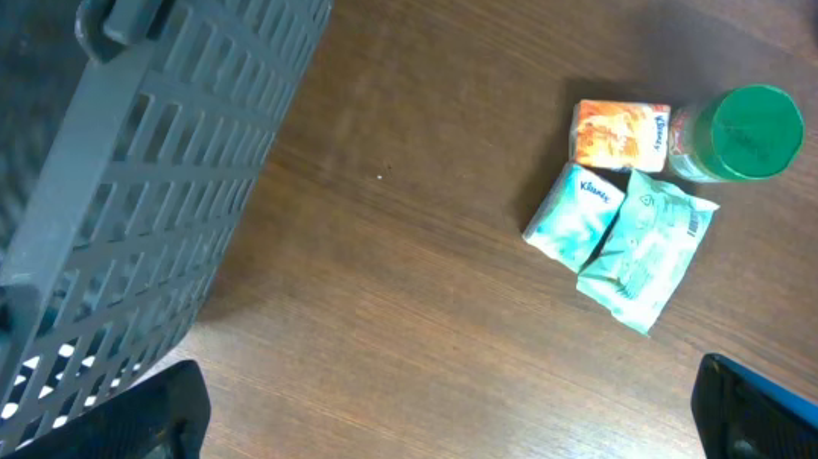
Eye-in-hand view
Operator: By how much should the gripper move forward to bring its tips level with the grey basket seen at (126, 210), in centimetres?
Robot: 11.5 centimetres
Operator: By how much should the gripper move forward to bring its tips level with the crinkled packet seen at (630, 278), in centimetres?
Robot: 25.1 centimetres
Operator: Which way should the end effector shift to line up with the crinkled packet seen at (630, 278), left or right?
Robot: Right
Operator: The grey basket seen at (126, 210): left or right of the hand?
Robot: Left
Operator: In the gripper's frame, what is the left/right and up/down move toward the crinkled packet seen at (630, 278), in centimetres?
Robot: Right 13.6 centimetres / down 14.4 centimetres
